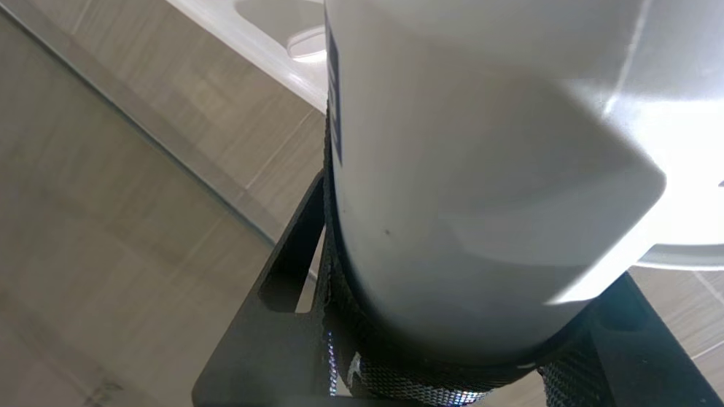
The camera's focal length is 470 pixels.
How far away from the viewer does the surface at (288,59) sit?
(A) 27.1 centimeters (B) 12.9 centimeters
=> (A) 27.1 centimeters
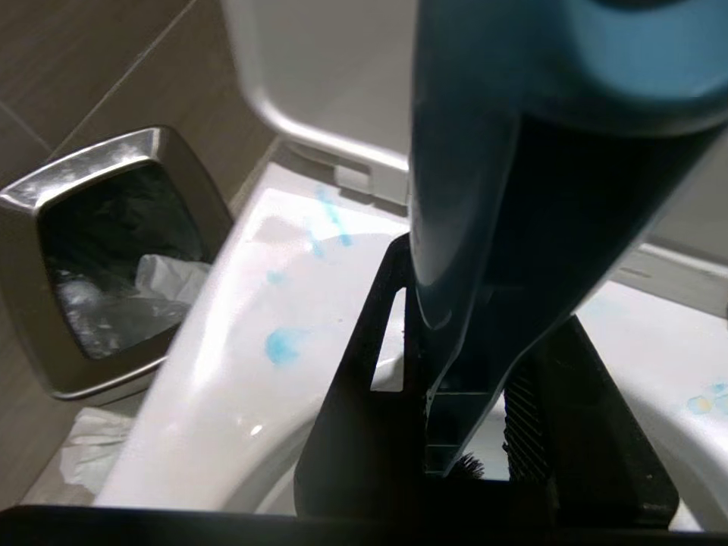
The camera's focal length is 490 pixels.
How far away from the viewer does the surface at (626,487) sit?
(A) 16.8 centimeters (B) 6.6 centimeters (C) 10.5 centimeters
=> (B) 6.6 centimeters
